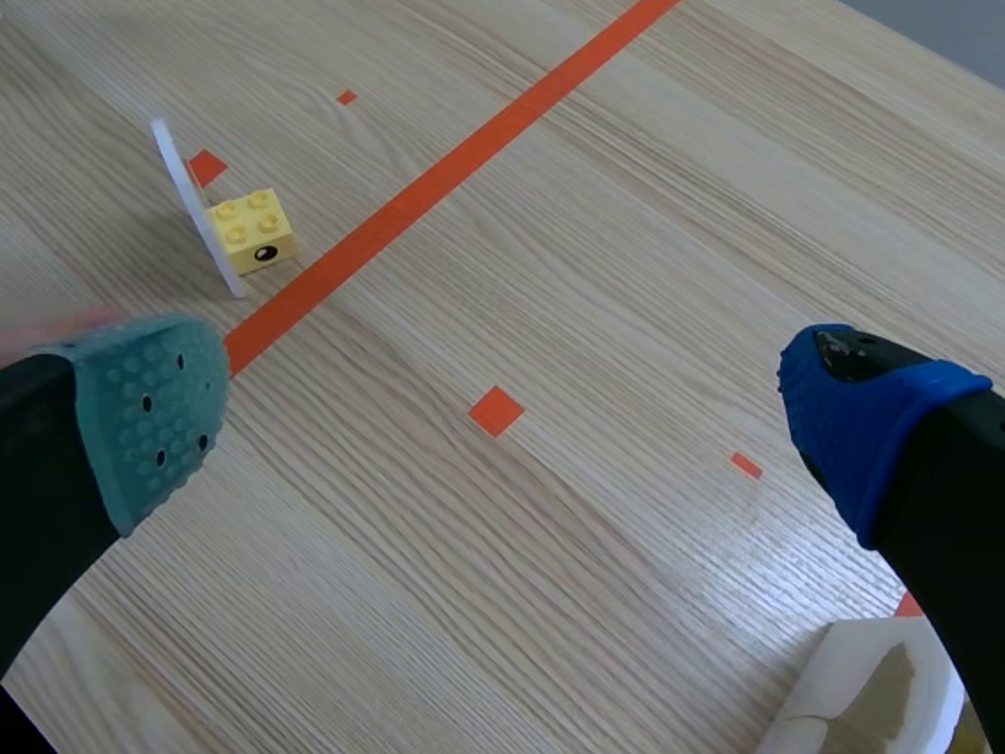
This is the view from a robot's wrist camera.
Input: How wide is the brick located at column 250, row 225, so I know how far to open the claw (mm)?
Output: Approximately 35 millimeters
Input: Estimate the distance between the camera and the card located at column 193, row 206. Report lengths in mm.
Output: Approximately 319 millimeters
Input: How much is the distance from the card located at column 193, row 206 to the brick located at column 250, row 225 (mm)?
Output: Approximately 27 millimeters
